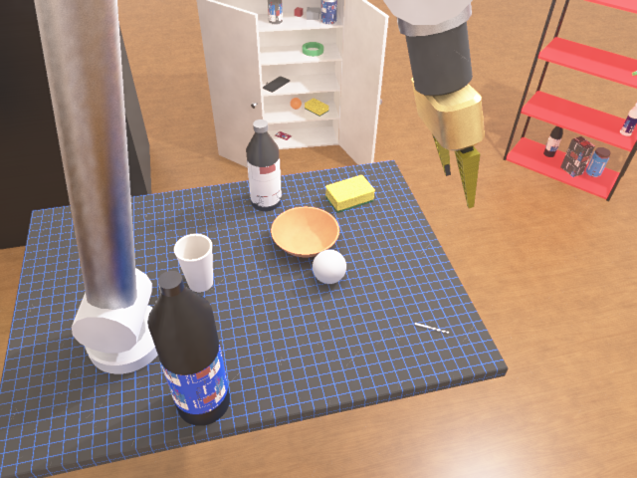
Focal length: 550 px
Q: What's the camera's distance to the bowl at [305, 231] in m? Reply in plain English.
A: The bowl at [305, 231] lies at roughly 1.20 meters from the camera.
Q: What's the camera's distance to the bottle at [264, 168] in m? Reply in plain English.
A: The bottle at [264, 168] lies at roughly 1.16 meters from the camera.
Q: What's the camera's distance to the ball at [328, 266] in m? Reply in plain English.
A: The ball at [328, 266] lies at roughly 1.05 meters from the camera.
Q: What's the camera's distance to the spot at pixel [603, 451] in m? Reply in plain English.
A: The spot at pixel [603, 451] lies at roughly 1.83 meters from the camera.
